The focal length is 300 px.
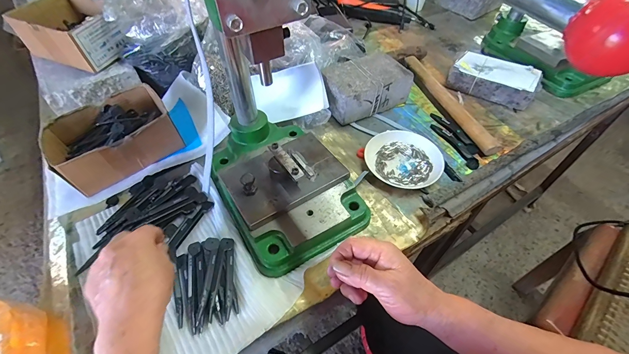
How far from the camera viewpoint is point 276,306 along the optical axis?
327 millimetres

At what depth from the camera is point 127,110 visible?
490mm

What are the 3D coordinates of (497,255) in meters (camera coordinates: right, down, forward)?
(0.567, 0.243, 0.919)

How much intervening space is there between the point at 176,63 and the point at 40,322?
1.375ft

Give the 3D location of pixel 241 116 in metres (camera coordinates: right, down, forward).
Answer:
(-0.107, -0.089, 0.435)

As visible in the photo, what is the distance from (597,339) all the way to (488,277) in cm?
47.3

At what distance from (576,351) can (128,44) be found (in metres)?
0.720

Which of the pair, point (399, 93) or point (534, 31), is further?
point (534, 31)

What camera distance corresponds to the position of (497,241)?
37.28 inches

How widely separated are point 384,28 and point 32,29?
0.700 meters

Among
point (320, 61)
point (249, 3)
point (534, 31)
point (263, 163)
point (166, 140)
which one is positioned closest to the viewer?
point (249, 3)

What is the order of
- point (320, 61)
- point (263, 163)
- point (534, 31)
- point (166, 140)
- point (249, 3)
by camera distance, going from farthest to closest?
point (534, 31) → point (320, 61) → point (166, 140) → point (263, 163) → point (249, 3)

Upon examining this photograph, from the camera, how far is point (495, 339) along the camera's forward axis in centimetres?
27.7

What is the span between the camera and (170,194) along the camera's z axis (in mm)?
417

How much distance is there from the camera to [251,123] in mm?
450

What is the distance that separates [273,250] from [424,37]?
2.155ft

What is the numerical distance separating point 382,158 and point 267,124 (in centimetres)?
19.5

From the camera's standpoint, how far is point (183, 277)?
0.351 meters

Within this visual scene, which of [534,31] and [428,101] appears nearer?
[428,101]

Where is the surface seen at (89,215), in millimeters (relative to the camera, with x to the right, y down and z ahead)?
(-315, 54, 413)

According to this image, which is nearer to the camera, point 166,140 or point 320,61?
point 166,140

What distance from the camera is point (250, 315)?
12.62 inches

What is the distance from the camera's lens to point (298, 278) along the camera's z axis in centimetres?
34.1
